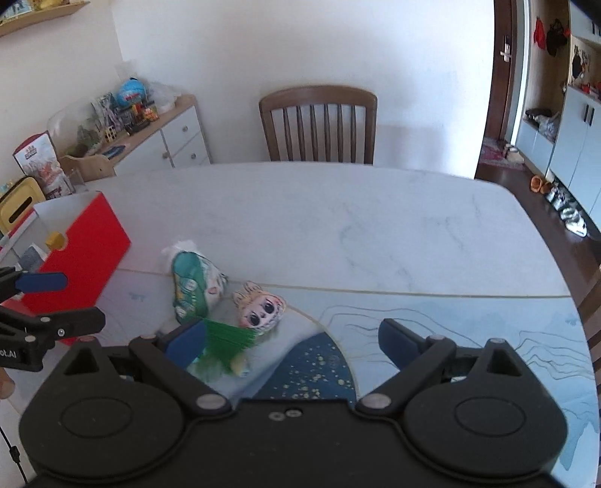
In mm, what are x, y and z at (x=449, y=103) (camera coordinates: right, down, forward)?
(634, -629, 895)

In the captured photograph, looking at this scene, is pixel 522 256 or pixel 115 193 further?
pixel 115 193

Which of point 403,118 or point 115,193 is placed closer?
point 115,193

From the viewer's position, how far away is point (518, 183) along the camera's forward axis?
1715mm

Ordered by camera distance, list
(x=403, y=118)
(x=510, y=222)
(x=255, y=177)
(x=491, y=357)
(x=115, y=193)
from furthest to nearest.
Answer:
(x=403, y=118) > (x=115, y=193) > (x=255, y=177) > (x=510, y=222) > (x=491, y=357)

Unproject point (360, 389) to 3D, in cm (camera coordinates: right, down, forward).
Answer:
(5.9, 12.0, 22.7)

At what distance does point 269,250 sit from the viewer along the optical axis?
36.5 cm

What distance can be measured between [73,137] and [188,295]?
921 millimetres

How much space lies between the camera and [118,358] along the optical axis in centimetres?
7.4

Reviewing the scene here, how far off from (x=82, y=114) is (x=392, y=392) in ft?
3.844

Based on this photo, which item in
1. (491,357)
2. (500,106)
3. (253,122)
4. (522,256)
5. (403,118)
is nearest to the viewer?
(491,357)

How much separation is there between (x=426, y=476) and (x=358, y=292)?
0.275 metres

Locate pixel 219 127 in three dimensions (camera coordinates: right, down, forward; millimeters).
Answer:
(-340, -588, 1148)

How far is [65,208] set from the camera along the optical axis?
0.380 m

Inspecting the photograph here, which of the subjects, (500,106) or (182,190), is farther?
(500,106)

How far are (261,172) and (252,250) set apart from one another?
0.212m

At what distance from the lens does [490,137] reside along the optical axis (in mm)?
2163

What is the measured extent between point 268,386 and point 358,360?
0.290 feet

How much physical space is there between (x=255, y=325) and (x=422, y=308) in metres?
0.176

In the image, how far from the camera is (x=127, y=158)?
2.362ft

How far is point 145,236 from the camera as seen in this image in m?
0.423

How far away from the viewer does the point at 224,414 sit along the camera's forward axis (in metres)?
0.053

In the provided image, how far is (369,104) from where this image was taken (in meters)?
0.886
